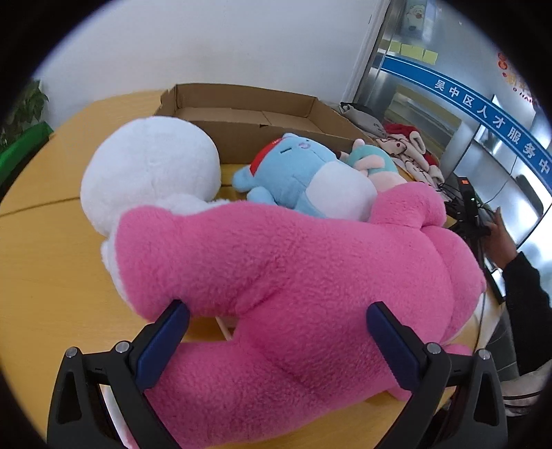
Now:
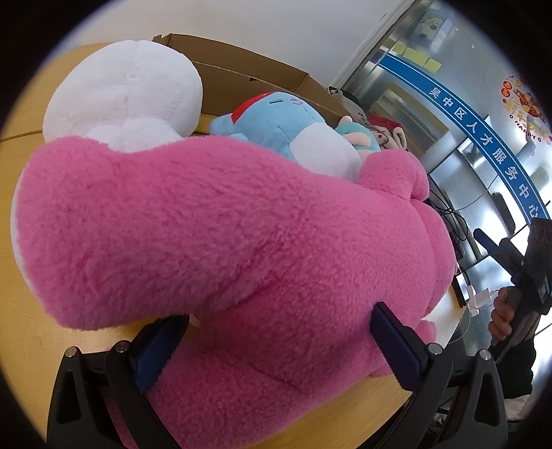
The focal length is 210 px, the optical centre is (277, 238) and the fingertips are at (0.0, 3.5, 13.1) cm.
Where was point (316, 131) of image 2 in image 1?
[327, 171]
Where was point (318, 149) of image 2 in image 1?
[331, 189]
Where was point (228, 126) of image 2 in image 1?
[249, 179]
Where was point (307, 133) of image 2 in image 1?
[319, 176]
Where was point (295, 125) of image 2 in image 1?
[307, 172]
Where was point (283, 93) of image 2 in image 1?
[292, 136]
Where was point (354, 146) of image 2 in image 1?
[369, 172]
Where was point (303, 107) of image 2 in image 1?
[311, 151]
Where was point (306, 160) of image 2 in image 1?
[321, 202]
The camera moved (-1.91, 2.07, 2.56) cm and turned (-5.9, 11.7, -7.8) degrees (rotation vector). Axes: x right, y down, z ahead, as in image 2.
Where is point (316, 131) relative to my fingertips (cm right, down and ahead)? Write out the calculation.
In image 1: (327, 171)
Lens distortion: too large to triangulate
Estimated depth ≈ 18.6 cm
Right of the camera ≈ 3.9 cm
Down from the camera ≈ -10.6 cm
Offset = (right, down, depth) - fingertips = (3.9, -10.6, 18.6) - (0.0, 3.5, 13.1) = (3.9, -14.1, 5.5) cm
Between the fingers? no
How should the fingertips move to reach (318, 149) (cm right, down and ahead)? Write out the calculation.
In image 1: (331, 189)
Lens distortion: too large to triangulate
Estimated depth ≈ 18.5 cm
Right of the camera ≈ 4.0 cm
Down from the camera ≈ -8.5 cm
Offset = (right, down, depth) - fingertips = (4.0, -8.5, 18.5) - (0.0, 3.5, 13.1) = (4.0, -12.0, 5.4) cm
Between the fingers? no
